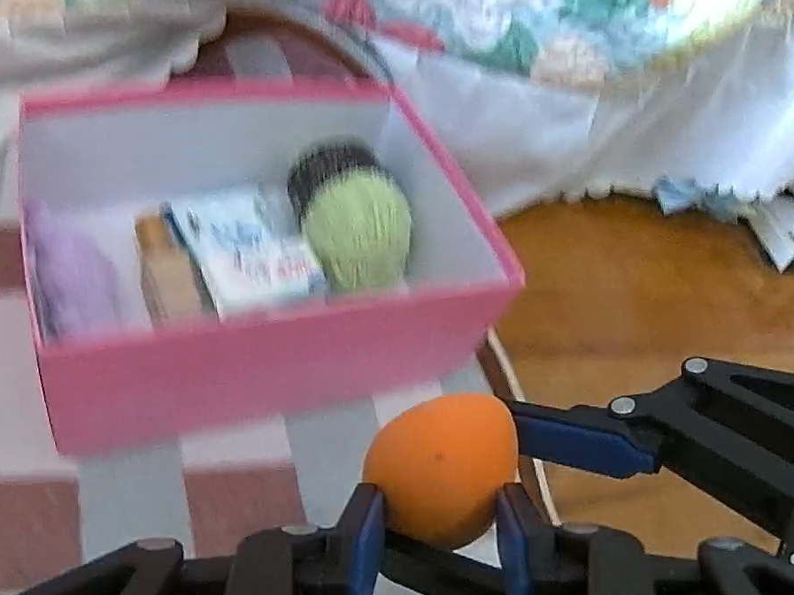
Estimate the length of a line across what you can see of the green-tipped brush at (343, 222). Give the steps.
Actual span: about 7.6 cm
Endpoints: (306, 241), (403, 192)
Span in the image = sqrt((403 - 306)^2 + (241 - 192)^2) = 109 px
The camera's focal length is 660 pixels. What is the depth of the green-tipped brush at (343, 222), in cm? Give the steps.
Distance from the camera = focal length * actual span / span in the image = 660 * 7.6 / 109 = 46.0 cm
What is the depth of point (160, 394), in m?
0.323
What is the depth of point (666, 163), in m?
0.700
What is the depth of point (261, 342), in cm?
32.5
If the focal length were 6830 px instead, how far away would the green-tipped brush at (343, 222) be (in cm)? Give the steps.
Distance from the camera = focal length * actual span / span in the image = 6830 * 7.6 / 109 = 476.2 cm
